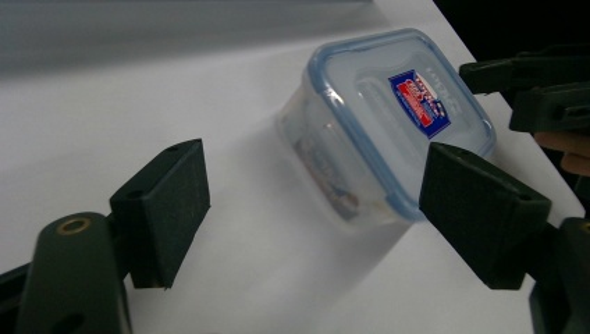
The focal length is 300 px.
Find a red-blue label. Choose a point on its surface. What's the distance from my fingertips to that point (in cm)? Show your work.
Where the fingertips would meet: at (308, 154), depth: about 10.8 cm
Red-blue label: at (423, 107), depth: about 15.9 cm
Forward = object depth - fingertip depth = 15.9 - 10.8 = 5.1 cm
Right of the fingertips: about 6.3 cm
Down from the fingertips: about -2.7 cm
Straight-line distance = sqrt(forward^2 + right^2 + down^2) = sqrt(5.1^2 + 6.3^2 + (-2.7)^2) = 8.5 cm
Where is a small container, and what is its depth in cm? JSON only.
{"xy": [381, 100], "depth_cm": 14.5}
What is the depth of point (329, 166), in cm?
15.2
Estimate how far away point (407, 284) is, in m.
0.173
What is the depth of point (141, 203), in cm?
6.8
